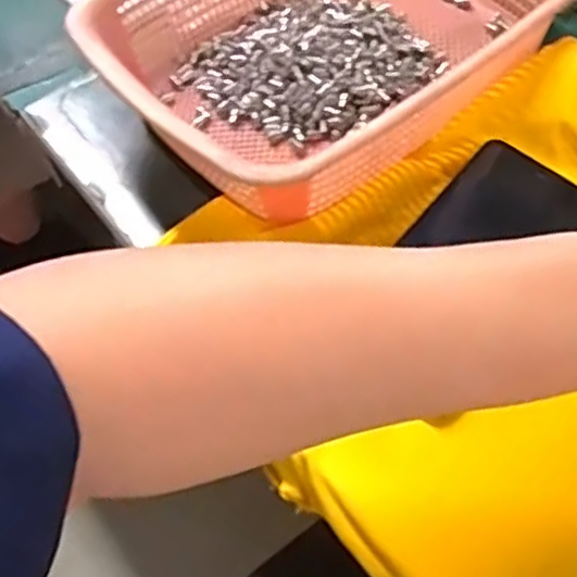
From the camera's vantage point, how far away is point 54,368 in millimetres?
215

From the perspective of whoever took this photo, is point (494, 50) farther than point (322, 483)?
Yes

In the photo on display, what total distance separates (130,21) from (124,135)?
74mm

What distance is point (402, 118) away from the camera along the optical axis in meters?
0.376

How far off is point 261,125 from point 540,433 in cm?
24.8

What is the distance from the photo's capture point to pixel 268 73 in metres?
0.471

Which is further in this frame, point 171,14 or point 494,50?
point 171,14

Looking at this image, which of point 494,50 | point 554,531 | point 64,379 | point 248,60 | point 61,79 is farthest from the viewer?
point 61,79

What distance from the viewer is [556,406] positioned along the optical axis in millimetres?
355

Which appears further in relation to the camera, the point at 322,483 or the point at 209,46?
the point at 209,46

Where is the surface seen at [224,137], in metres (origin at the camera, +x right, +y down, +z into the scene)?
(-0.041, -0.097, 0.467)

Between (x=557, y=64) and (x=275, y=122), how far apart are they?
0.176 m

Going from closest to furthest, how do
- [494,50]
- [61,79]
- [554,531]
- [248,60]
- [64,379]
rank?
1. [64,379]
2. [554,531]
3. [494,50]
4. [248,60]
5. [61,79]

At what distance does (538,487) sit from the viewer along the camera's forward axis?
0.341 meters

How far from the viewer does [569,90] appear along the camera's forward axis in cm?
42.4

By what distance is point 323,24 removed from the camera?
49.5 cm

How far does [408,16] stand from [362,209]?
178 millimetres

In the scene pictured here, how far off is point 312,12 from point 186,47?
3.67 inches

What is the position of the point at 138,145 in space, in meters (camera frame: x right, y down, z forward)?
(-0.101, -0.097, 0.493)

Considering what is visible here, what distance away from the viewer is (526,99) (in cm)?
43.0

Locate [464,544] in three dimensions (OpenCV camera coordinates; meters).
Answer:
(0.080, 0.115, 0.331)

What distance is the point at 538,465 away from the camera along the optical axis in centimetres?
34.5

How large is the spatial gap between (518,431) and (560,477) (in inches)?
1.07
